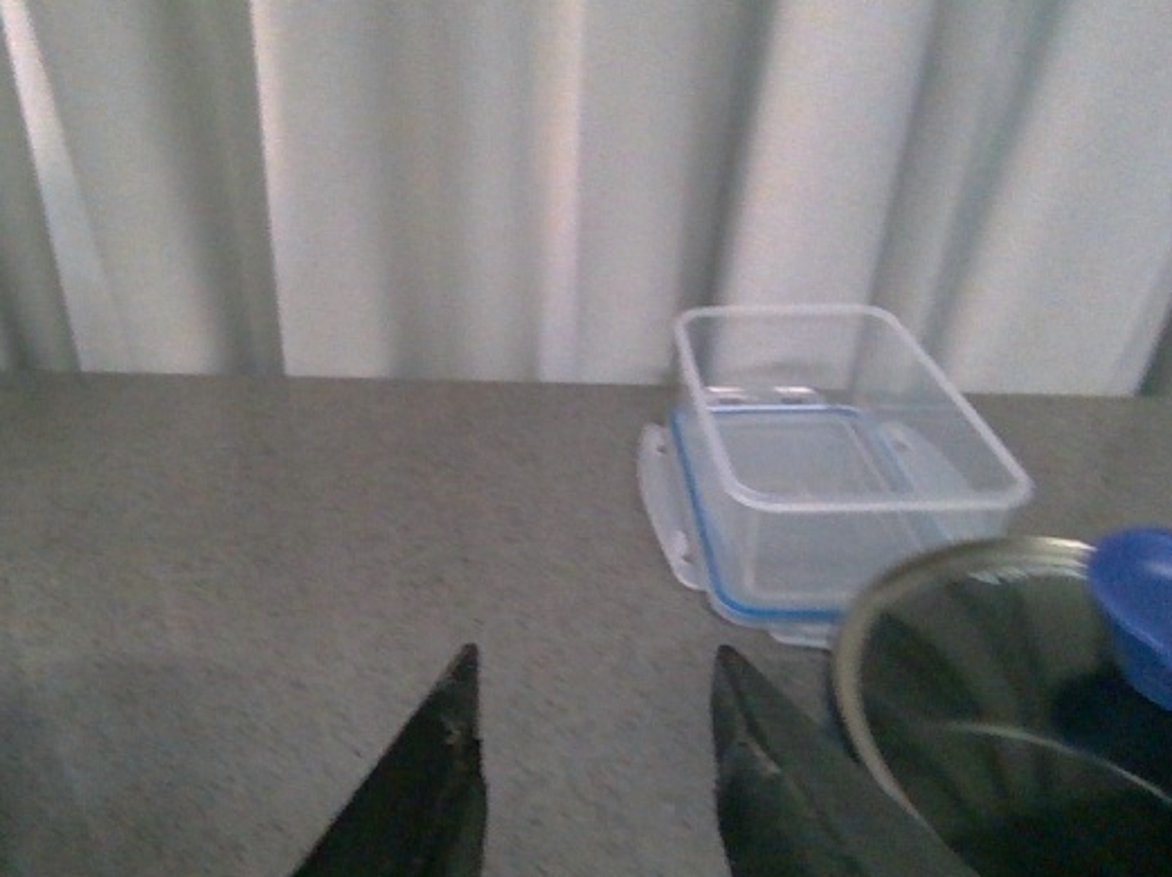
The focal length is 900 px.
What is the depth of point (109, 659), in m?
0.405
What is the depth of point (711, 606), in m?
0.435
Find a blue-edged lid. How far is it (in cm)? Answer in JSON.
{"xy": [1161, 597], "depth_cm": 23.0}
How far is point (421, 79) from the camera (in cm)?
55.1
